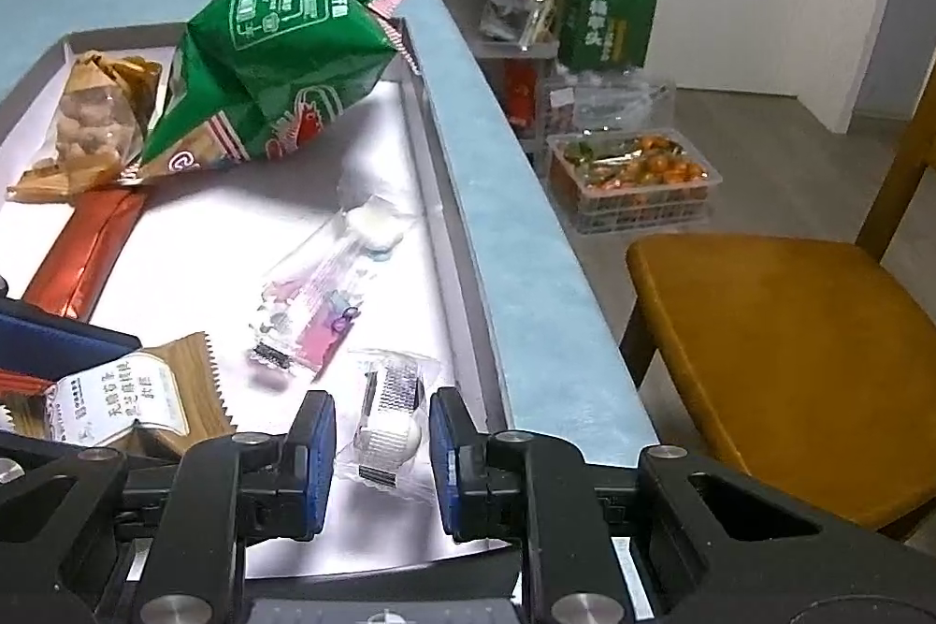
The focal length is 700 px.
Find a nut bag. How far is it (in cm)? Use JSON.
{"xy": [295, 39], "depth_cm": 24.2}
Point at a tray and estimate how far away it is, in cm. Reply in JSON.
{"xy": [191, 268], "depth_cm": 24.6}
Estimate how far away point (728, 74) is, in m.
1.966
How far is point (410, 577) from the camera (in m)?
0.132
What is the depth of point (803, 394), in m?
0.607
